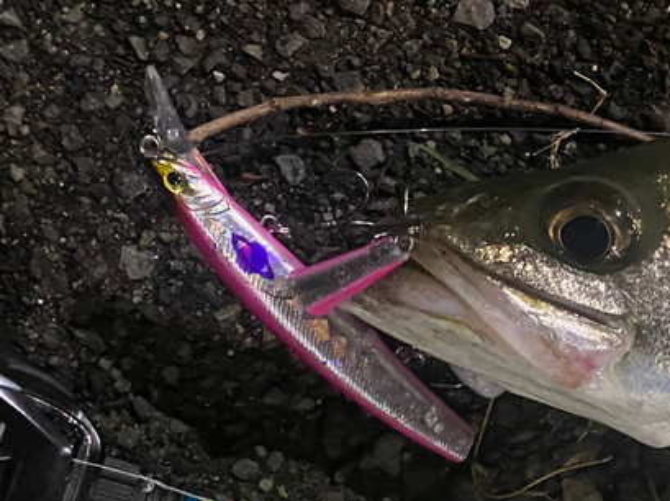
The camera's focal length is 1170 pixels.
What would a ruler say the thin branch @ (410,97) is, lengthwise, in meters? It's 0.141m long.
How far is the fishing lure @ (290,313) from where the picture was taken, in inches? Roughly 13.0in.
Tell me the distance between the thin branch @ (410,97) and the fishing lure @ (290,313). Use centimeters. roughly 8.6cm
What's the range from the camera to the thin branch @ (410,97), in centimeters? 36.9cm.
